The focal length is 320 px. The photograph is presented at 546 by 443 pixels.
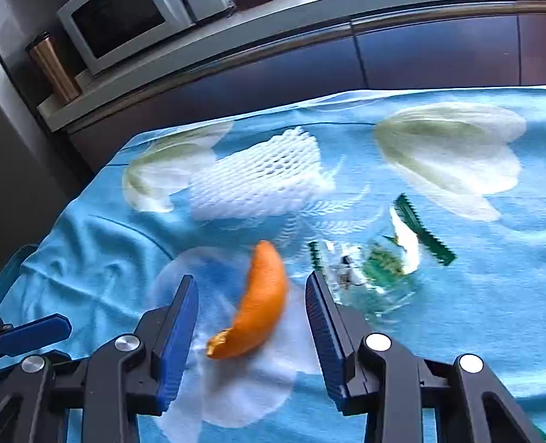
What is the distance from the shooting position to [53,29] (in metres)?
0.661

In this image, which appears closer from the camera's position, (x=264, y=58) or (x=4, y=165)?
(x=264, y=58)

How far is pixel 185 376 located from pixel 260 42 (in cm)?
52.9

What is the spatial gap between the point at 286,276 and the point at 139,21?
0.757 metres

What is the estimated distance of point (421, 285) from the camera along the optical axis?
164 mm

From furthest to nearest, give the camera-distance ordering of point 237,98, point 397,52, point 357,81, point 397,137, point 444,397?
1. point 237,98
2. point 357,81
3. point 397,52
4. point 397,137
5. point 444,397

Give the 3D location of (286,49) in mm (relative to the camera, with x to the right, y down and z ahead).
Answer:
(27, -300, 506)

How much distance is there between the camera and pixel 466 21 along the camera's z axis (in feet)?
1.342

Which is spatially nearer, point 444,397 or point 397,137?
point 444,397

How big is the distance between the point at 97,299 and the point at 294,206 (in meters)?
0.182

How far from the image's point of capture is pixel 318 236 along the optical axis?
0.215 meters

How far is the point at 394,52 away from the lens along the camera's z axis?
0.480m

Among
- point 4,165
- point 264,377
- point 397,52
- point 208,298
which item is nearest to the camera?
point 264,377

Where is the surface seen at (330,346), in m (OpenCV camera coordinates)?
(0.017, 0.036, 0.086)

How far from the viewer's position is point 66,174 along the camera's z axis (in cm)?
72.6

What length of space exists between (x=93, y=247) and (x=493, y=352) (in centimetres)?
33.8

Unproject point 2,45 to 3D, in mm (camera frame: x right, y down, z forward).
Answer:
(-674, -437, 502)

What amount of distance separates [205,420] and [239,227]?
14.3 cm

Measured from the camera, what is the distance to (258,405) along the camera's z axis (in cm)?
14.8

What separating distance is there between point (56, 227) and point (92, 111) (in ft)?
1.344

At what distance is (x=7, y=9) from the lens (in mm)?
490

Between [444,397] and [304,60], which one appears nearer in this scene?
[444,397]

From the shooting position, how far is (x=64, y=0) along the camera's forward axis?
687 millimetres
